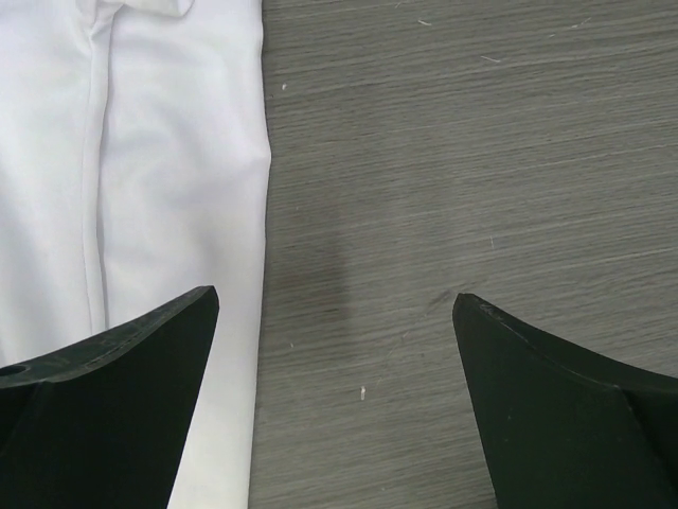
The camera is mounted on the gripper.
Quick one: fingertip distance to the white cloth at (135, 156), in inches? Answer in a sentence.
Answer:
The Euclidean distance from the gripper fingertips to the white cloth at (135, 156) is 6.6 in.
